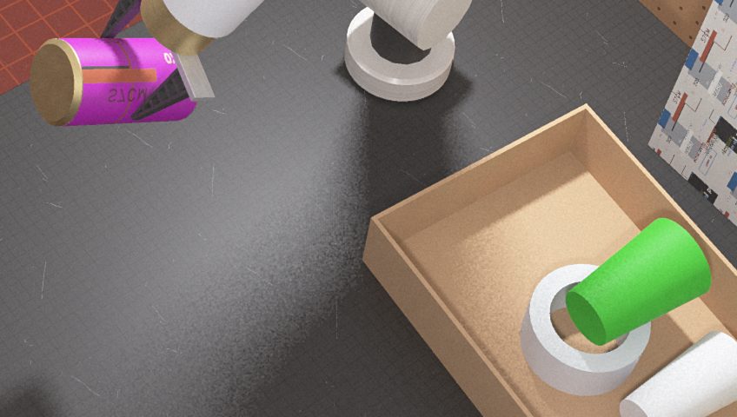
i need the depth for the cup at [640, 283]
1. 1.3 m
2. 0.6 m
1.
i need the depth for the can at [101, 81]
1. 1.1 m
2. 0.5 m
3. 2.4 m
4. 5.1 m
1.
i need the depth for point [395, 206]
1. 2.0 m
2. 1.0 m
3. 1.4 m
3.
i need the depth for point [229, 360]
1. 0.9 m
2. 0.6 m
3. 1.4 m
3.
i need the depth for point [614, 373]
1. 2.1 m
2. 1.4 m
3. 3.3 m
2.
